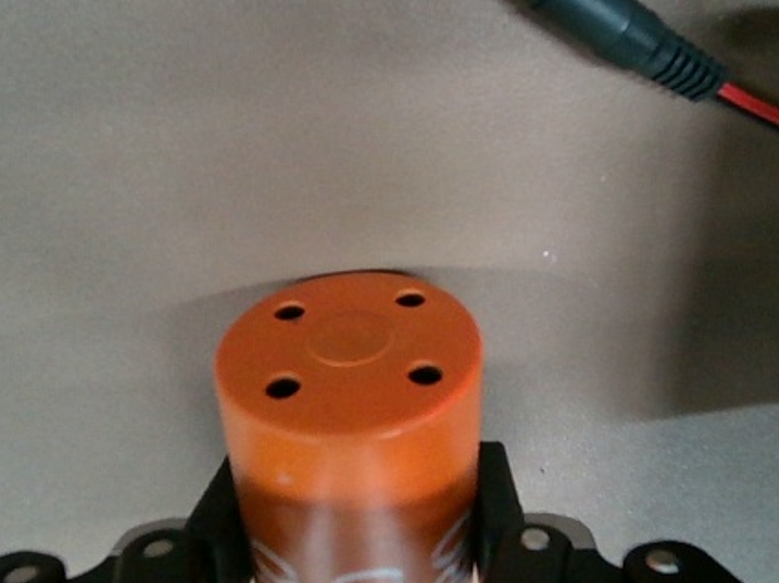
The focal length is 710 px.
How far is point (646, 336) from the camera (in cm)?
15.7
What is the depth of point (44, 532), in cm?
15.9
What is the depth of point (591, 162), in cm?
13.6
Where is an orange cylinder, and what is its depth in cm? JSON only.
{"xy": [347, 378], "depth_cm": 11.2}
